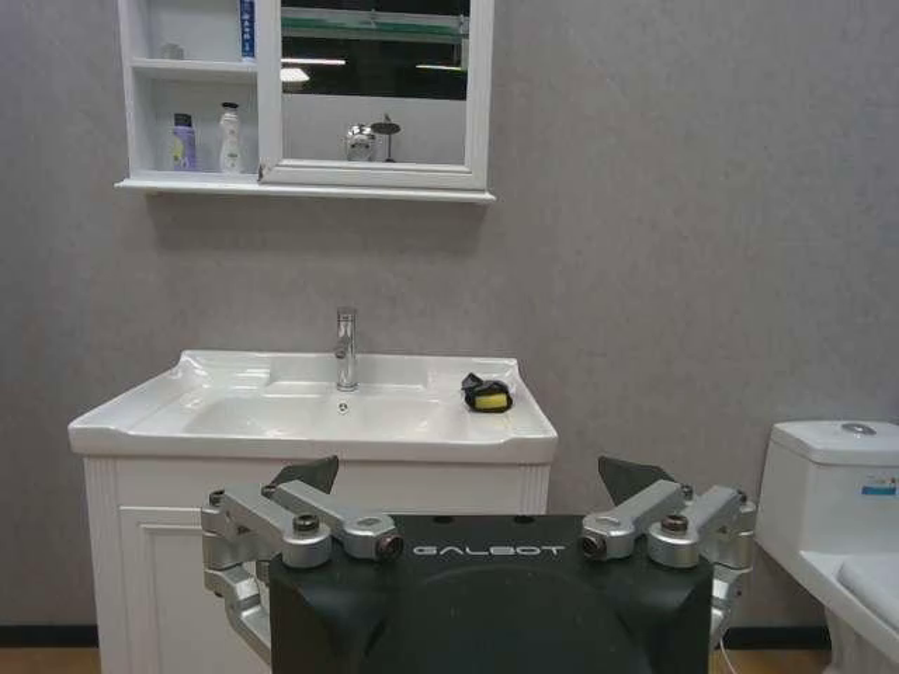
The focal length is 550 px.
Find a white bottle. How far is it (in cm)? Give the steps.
Location: (229, 157)
Edge pixels: (230, 103), (230, 173)
Apparent span = 173 − 103 = 70 px
Actual span ≈ 14.9 cm
Distance from the camera = focal length × actual span ÷ apparent span = 550 × 14.9 ÷ 70 = 117.1 cm
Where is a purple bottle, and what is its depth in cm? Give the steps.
Location: (186, 139)
Edge pixels: (185, 114), (185, 170)
Apparent span = 170 − 114 = 56 px
Actual span ≈ 11.7 cm
Distance from the camera = focal length × actual span ÷ apparent span = 550 × 11.7 ÷ 56 = 114.9 cm
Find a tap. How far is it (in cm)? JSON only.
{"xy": [344, 351], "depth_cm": 114.8}
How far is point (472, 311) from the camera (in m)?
1.316
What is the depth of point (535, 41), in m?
1.206
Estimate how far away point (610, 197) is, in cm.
127.4
